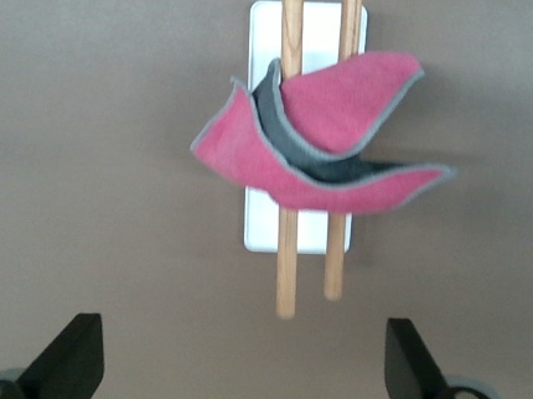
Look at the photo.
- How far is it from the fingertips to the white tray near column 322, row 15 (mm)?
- 340 mm from the fingertips.
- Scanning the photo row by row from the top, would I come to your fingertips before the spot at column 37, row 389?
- Yes.
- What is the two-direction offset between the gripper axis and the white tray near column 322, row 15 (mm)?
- It's 53 mm to the right and 170 mm up in the gripper's frame.
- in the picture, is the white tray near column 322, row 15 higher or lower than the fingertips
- In the picture, the white tray near column 322, row 15 appears higher than the fingertips.
